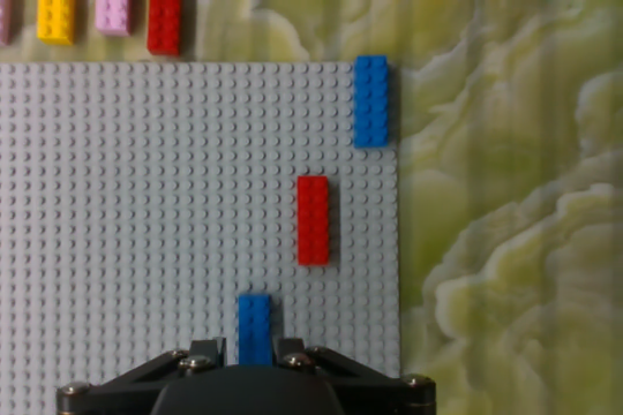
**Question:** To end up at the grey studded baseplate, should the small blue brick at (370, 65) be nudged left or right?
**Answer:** Left.

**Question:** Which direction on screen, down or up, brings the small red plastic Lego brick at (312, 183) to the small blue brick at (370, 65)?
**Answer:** Up.

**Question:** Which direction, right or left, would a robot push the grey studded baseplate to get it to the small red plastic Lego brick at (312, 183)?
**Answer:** Right.

